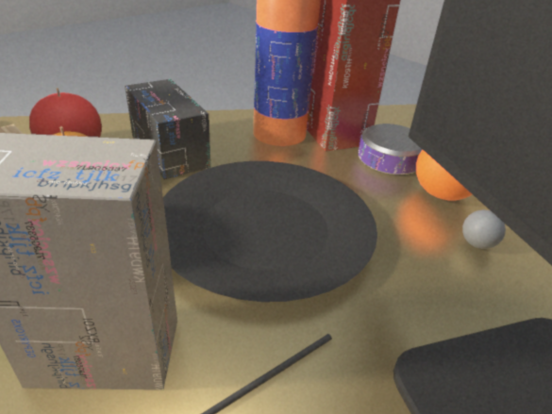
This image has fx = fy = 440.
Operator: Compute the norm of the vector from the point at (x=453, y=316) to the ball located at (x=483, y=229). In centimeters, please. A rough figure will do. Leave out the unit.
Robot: 10
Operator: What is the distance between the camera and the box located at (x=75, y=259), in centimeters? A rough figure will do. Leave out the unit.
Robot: 23
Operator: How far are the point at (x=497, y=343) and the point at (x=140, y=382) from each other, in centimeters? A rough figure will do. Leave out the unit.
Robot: 27
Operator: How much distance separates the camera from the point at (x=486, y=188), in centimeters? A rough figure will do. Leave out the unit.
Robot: 32
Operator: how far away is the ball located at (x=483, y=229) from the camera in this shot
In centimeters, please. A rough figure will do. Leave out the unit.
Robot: 43
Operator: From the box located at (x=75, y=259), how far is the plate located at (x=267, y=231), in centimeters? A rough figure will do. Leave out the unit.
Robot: 24
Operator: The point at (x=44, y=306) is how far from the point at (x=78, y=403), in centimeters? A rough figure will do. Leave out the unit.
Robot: 9
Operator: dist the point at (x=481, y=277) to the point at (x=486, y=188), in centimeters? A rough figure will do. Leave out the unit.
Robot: 14
